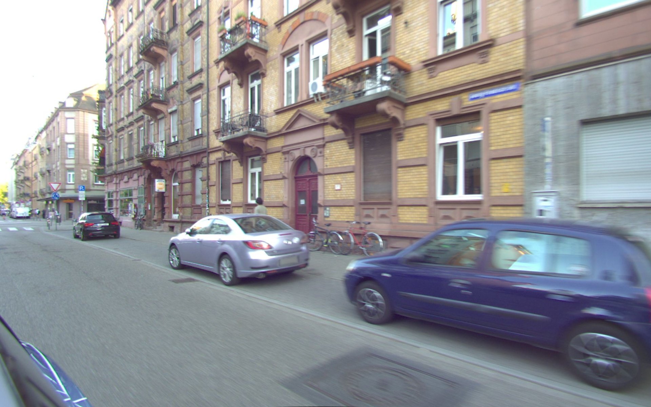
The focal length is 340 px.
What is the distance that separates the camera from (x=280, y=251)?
685cm

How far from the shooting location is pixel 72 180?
48541mm

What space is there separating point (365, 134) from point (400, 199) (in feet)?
7.82

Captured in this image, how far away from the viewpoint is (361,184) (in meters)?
10.7

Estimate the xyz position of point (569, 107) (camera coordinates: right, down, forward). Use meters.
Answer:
(5.05, -1.88, 6.86)

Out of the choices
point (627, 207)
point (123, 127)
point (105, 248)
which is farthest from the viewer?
point (123, 127)

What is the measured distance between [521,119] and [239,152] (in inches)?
443

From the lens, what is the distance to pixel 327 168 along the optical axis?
38.1 ft

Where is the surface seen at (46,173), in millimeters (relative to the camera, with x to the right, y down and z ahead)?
(-44887, -4640, 55440)

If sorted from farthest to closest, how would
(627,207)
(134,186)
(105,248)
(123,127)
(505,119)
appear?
(123,127), (134,186), (105,248), (505,119), (627,207)

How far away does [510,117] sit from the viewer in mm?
7615

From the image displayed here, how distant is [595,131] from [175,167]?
19525 mm

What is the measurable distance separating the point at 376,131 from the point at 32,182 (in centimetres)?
8936

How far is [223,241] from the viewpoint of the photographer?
23.2 ft

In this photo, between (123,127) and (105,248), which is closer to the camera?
(105,248)

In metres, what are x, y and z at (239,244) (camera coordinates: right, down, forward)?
(-1.61, 0.82, 6.73)

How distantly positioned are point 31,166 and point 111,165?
2579 inches

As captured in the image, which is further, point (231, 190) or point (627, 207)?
point (231, 190)

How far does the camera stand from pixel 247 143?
44.0ft

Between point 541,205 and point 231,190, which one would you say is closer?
point 541,205

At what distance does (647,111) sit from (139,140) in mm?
27776

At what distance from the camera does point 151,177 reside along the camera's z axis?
2345 centimetres

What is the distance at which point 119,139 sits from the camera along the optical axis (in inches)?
1129
